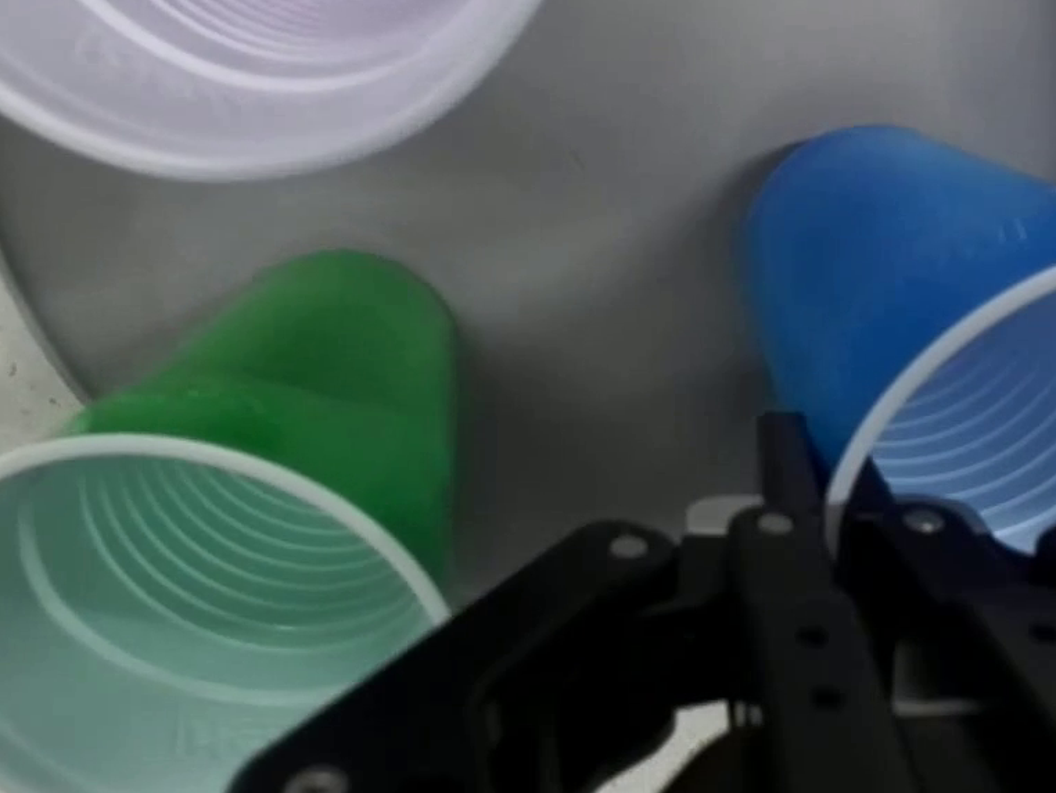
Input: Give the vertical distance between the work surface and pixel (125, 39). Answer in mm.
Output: 94
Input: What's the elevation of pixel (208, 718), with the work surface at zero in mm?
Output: 93
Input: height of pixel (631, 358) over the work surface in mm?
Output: 0
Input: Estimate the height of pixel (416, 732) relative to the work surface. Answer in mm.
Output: 184
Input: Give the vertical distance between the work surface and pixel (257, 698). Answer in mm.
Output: 87
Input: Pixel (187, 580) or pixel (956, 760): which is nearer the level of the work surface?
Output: pixel (187, 580)
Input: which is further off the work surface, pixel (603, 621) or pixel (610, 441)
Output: pixel (603, 621)
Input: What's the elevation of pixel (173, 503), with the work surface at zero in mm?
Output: 54
